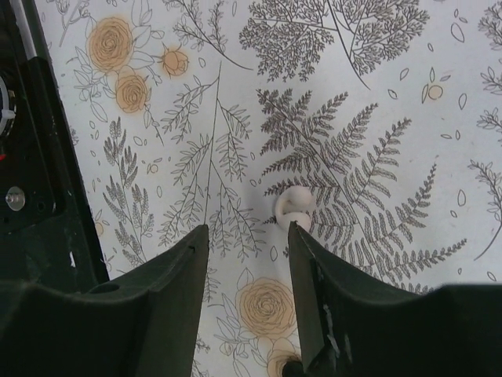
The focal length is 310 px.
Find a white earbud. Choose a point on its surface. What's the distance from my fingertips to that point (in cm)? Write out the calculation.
Where the fingertips would meet: at (248, 231), depth ≈ 14.9 cm
White earbud: at (295, 200), depth ≈ 18.6 cm
Ahead = object depth - fingertip depth = 18.6 - 14.9 = 3.7 cm
Right of the fingertips ≈ 2.8 cm
Down from the fingertips ≈ -1.4 cm
Straight-line distance = √(ahead² + right² + down²) = √(3.7² + 2.8² + (-1.4)²) = 4.8 cm
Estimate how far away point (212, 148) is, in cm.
20.3
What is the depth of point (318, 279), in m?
0.085
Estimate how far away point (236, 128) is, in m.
0.198
